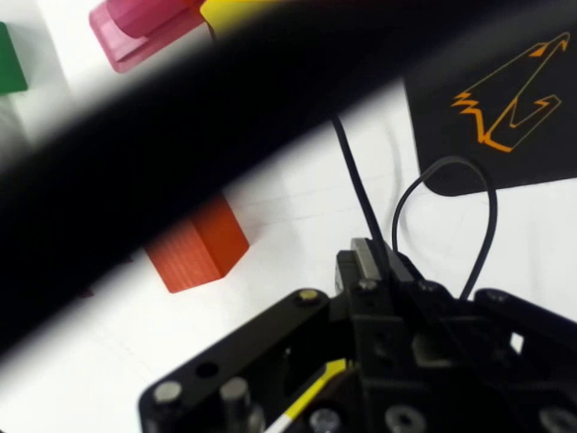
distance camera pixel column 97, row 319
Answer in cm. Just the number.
44.0
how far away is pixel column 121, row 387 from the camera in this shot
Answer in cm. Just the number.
46.4
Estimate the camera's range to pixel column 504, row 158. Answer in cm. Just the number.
26.1
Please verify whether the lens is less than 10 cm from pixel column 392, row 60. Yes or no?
no
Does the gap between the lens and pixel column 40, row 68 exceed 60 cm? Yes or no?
no
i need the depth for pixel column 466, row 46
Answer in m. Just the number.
0.246
